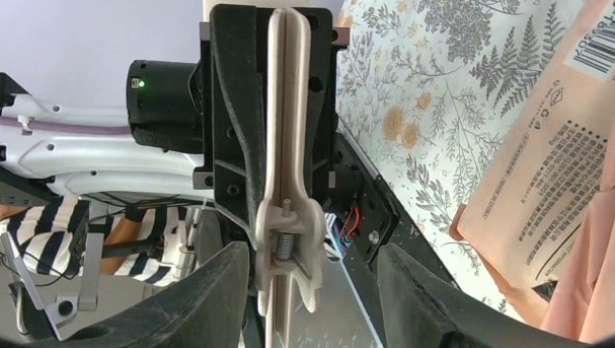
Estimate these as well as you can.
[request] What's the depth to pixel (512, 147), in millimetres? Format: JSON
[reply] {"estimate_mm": 282}
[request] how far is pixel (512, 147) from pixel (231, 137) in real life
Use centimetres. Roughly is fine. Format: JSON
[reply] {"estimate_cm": 18}
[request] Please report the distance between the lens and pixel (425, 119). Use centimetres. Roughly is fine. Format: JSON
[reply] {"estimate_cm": 45}
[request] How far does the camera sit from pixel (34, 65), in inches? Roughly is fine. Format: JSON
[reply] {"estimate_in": 26}
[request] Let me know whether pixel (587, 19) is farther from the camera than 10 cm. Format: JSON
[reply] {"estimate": true}
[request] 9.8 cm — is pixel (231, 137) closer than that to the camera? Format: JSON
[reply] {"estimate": false}
